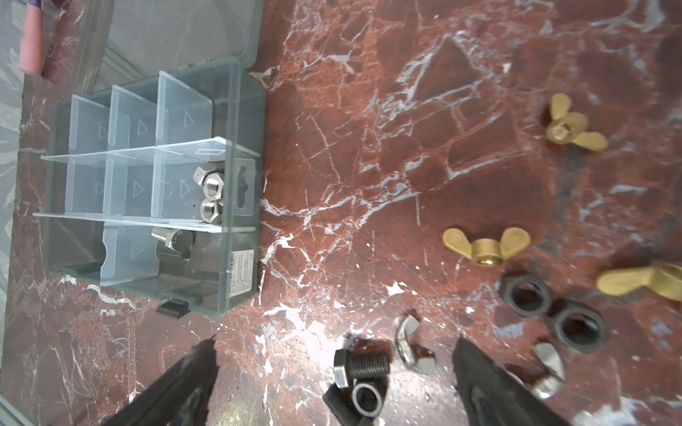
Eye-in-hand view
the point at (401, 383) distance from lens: 0.183 m.
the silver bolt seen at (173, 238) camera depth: 0.248 m.
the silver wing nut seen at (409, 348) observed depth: 0.166 m.
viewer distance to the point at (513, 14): 0.163 m.
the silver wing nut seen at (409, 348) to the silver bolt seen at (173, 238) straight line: 0.240 m.
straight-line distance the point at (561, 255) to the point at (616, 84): 0.100 m.
